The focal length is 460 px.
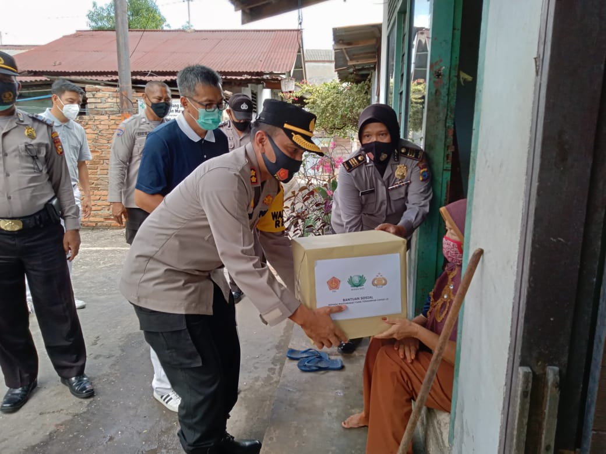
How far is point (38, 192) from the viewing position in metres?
2.64

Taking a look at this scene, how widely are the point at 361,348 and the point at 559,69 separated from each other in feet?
8.57

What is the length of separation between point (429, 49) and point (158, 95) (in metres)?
1.94

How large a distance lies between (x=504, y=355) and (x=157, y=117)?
2.98m

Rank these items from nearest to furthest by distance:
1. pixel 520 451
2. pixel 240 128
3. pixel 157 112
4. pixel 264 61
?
pixel 520 451, pixel 157 112, pixel 240 128, pixel 264 61

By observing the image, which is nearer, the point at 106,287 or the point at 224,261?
the point at 224,261

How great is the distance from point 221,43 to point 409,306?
11.4 m

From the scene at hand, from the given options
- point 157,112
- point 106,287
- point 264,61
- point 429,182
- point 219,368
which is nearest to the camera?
point 219,368

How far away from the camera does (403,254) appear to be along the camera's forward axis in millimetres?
1656

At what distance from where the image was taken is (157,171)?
244 centimetres

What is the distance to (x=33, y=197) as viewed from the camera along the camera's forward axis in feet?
8.55

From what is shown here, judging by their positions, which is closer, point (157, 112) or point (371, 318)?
point (371, 318)

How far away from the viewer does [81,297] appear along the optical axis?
448 cm

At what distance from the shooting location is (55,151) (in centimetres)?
275

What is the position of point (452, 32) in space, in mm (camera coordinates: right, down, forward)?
(803, -1044, 2457)

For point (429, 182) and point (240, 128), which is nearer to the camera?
point (429, 182)

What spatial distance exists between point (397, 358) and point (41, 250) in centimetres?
209

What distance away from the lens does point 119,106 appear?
7.66 meters

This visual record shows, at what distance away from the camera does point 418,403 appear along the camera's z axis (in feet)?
4.42

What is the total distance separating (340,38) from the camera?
7.64 meters

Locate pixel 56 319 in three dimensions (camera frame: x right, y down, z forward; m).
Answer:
(-1.51, 0.57, 2.80)

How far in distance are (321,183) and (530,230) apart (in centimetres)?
443

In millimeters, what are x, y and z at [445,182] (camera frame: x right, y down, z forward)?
(825, -258, 2648)
